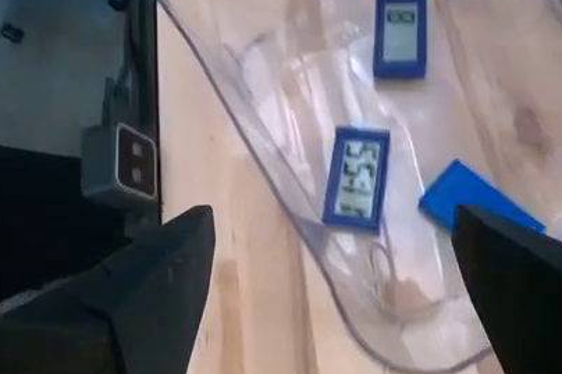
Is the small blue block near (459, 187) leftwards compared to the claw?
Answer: no
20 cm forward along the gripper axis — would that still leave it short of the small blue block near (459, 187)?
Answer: no
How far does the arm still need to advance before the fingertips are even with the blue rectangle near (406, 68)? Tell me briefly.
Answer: 20.0 cm forward.
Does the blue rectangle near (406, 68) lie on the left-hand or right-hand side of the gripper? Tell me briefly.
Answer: Right, as far as I can tell.
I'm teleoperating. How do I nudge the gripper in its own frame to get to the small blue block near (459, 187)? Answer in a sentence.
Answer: Go 8.2 cm right, 5.9 cm down and 14.0 cm forward.
